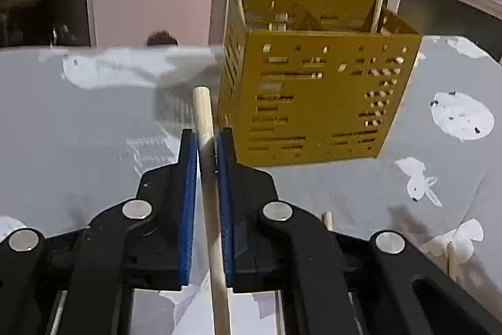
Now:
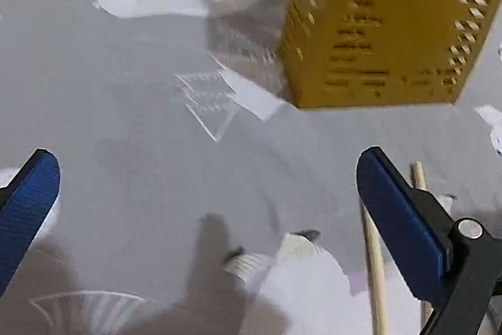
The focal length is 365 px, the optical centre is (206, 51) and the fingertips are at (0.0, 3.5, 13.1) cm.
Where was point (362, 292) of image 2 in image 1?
[270, 315]
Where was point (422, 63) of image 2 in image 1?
[337, 128]
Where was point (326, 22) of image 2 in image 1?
[242, 102]
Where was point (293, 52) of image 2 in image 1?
[224, 120]
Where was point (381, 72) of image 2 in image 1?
[298, 138]
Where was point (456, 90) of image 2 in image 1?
[377, 146]
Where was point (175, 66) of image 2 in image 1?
[127, 133]
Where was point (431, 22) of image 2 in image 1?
[340, 95]
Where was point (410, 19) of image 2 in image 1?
[319, 95]
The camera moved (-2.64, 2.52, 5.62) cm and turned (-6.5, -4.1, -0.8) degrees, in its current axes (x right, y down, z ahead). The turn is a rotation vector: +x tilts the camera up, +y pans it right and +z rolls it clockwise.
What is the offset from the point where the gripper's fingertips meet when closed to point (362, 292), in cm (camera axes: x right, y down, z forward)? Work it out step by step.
Match in image 1: (270, 315)
Lens distortion: too large to triangulate
Depth ≈ 14.0 cm
Right of the camera ≈ 7.8 cm
Down from the camera ≈ 12.0 cm
From the fingertips = (right, down, depth) - fingertips = (7.8, 12.0, 14.0) - (0.0, 3.5, 13.1) = (7.8, 8.5, 0.9) cm
Between the fingers? no
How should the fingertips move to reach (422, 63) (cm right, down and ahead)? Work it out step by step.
Match in image 1: (337, 128)
Lens distortion: too large to triangulate
Depth ≈ 23.1 cm
Right of the camera ≈ 15.7 cm
Down from the camera ≈ 0.9 cm
From the fingertips = (right, down, depth) - fingertips = (15.7, 0.9, 23.1) - (0.0, 3.5, 13.1) = (15.7, -2.6, 10.0) cm
Between the fingers? no
